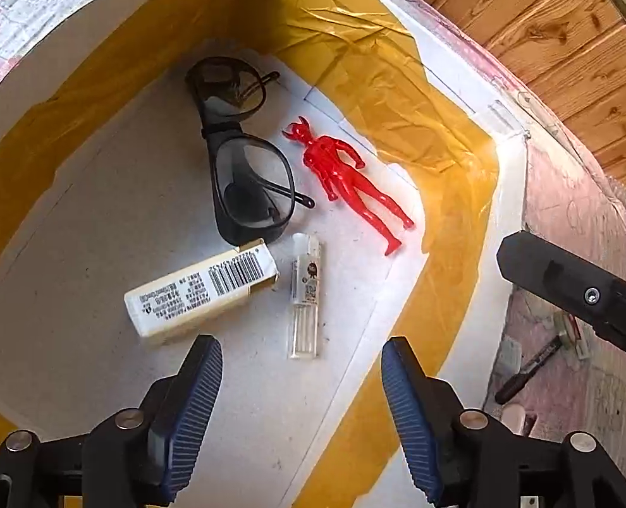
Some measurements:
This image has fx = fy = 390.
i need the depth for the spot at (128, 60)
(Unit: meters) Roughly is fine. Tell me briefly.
The z-distance from the camera to the spot at (128, 60) is 0.18 m.
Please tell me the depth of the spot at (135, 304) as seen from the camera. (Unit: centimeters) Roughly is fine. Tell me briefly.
The distance from the camera to the spot at (135, 304) is 16 cm.
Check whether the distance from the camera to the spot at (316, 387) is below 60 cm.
Yes
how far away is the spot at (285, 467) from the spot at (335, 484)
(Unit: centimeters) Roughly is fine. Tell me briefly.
The distance from the spot at (335, 484) to the spot at (285, 467) is 5 cm.
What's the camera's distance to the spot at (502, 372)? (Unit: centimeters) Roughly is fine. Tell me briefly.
From where the picture was taken, the spot at (502, 372) is about 32 cm away.
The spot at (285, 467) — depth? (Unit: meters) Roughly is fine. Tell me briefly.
Relative to the camera, the spot at (285, 467) sits at a depth of 0.22 m.
